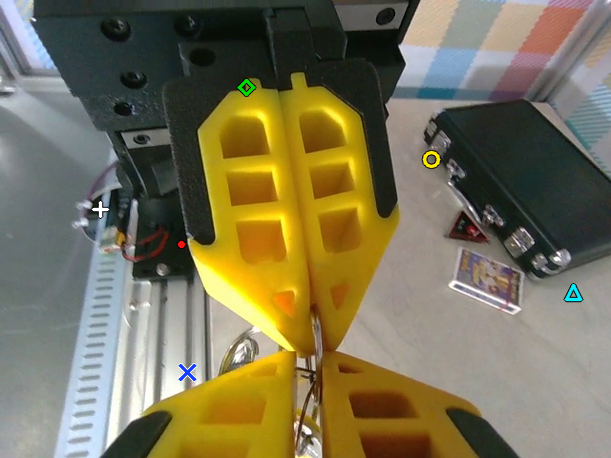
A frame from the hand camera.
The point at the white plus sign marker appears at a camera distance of 48 centimetres.
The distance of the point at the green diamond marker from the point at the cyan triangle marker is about 59 centimetres.
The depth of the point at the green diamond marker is 9 centimetres.
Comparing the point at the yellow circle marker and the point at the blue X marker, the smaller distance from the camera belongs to the point at the blue X marker.
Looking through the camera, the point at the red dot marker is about 46 centimetres away.
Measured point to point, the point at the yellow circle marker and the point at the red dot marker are 42 centimetres apart.
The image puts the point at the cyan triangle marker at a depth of 51 centimetres.
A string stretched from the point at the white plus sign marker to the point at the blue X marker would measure 25 centimetres.
